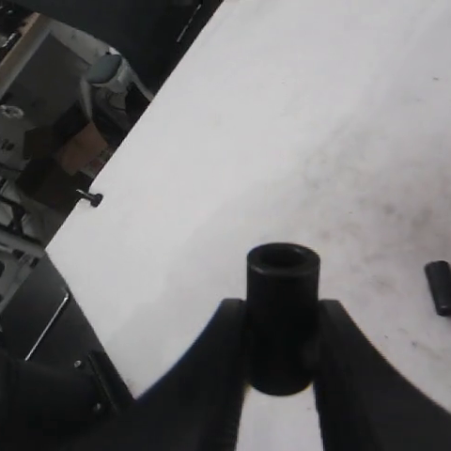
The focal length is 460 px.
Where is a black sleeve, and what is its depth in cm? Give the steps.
Pixel: (283, 281)
Edges: (279, 396), (283, 243)
Apparent size = sqrt((283 - 279)^2 + (396 - 243)^2) = 153 px
Physical size ≈ 3.6 cm
Distance = focal length * physical size / apparent size = 460 * 3.6 / 153 = 10.8 cm
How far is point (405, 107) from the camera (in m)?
0.420
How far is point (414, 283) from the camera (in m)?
0.337
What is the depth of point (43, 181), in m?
2.020
